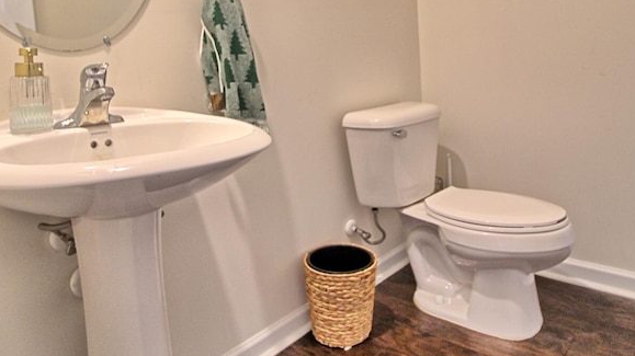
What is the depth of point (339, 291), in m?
1.606
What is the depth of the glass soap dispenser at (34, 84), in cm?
102.9
